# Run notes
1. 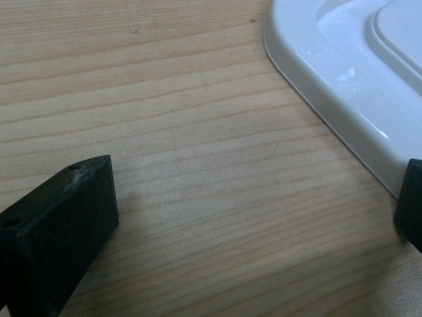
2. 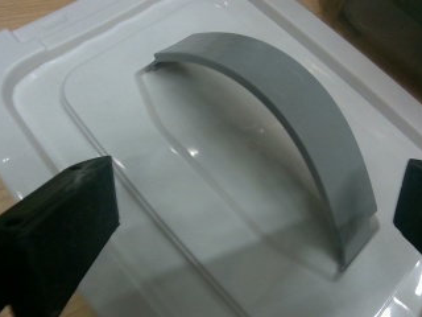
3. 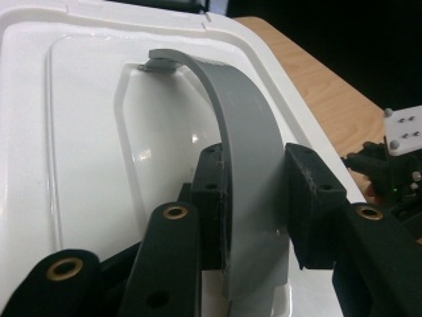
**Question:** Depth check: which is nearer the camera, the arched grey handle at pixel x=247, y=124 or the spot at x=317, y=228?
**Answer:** spot at x=317, y=228

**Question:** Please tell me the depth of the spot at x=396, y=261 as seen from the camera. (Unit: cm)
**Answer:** 5

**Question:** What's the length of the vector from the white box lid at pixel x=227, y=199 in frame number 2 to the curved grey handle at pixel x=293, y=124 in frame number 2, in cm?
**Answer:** 5

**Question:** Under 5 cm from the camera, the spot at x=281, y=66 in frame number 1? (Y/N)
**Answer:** N.

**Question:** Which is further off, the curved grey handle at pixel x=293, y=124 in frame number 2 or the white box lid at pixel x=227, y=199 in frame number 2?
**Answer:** white box lid

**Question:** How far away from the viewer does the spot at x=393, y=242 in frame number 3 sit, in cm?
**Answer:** 6

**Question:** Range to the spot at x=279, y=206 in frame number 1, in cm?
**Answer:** 10

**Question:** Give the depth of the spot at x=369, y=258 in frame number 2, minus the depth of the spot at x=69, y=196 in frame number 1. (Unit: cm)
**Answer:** 5

